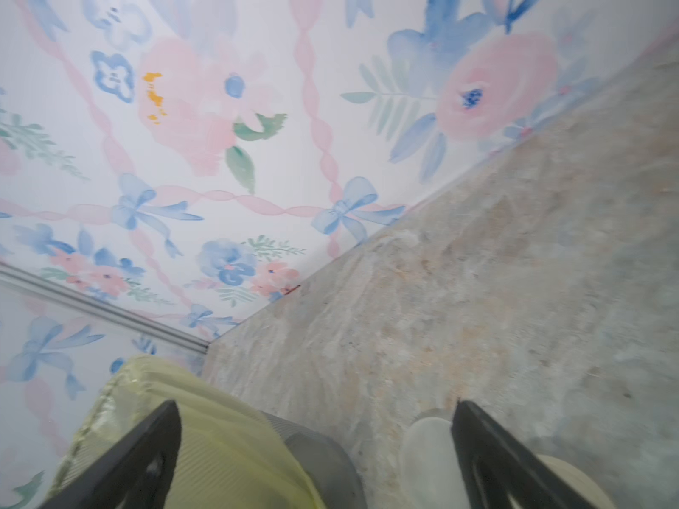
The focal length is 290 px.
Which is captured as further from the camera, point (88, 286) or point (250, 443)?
point (88, 286)

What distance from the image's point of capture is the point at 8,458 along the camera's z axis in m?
0.535

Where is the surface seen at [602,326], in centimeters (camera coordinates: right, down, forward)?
(23.5, 6.1, 27.0)

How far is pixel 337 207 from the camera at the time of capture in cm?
54.3

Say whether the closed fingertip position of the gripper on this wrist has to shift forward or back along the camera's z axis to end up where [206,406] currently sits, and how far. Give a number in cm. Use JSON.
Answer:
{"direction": "forward", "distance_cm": 14.8}

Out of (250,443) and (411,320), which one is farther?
(411,320)

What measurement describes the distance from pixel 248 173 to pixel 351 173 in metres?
0.180

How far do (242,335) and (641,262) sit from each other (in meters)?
0.744

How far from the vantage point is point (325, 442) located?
0.390 m

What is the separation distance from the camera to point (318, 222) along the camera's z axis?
0.569 meters

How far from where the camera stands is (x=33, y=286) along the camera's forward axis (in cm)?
66.1

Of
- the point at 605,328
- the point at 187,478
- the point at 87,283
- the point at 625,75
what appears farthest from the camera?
the point at 87,283

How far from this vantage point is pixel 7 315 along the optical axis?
0.622 meters

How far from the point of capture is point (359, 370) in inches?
17.14

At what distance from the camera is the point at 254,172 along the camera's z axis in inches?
19.40

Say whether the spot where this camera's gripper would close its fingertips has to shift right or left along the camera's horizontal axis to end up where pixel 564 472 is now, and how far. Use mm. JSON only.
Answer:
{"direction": "right", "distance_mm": 180}

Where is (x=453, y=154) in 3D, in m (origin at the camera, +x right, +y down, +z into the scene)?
(0.178, -0.148, 0.464)

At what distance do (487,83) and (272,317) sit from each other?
590 mm

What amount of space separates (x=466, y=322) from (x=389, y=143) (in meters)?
0.272

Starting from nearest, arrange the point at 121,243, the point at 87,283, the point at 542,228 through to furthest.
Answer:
the point at 542,228 → the point at 121,243 → the point at 87,283

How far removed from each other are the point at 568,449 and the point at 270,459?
0.255 meters

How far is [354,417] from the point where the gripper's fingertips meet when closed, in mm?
349

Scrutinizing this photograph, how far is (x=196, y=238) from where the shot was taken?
1.941 ft

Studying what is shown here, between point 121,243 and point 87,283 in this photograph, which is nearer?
point 121,243

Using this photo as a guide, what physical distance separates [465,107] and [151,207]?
567 mm

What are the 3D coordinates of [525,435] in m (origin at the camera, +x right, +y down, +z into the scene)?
(0.169, 0.154, 0.270)

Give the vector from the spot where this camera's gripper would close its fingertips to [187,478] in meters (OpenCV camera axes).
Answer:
(-0.103, 0.098, 0.101)
